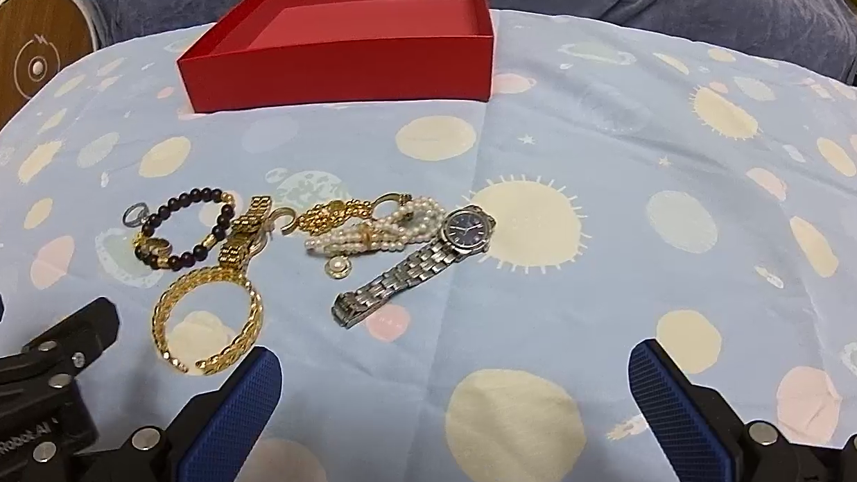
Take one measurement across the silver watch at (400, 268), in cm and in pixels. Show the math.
Physical span ≈ 8.9 cm
Edge pixels: (332, 308), (492, 217)
Span in the image = √((492 - 332)² + (308 - 217)²) = 184 px
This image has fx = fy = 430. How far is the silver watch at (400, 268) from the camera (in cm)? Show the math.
Distance from the camera = focal length × physical span / span in the image = 430 × 8.9 / 184 = 20.8 cm
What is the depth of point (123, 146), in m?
0.273
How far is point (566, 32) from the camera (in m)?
0.376
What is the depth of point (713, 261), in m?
0.200
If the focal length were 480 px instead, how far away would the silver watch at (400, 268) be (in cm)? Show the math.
Distance from the camera = focal length × physical span / span in the image = 480 × 8.9 / 184 = 23.2 cm
